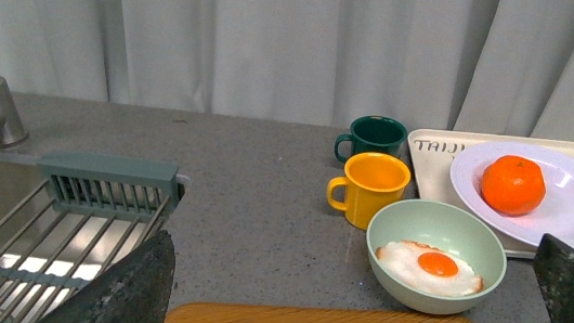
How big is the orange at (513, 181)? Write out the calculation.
True size ~ 7.5 cm
Edge pixels: (513, 155), (513, 215)
Size in pixels = 215 - 155 = 60 px
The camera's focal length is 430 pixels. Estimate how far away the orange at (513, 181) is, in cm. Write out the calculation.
Distance from the camera = focal length * true size / size in pixels = 430 * 7.5 / 60 = 53.8 cm
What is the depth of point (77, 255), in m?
0.56
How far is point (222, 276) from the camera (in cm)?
44.0
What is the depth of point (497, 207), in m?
0.53
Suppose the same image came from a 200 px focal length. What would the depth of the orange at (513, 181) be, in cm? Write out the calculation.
Distance from the camera = focal length * true size / size in pixels = 200 * 7.5 / 60 = 25.0 cm
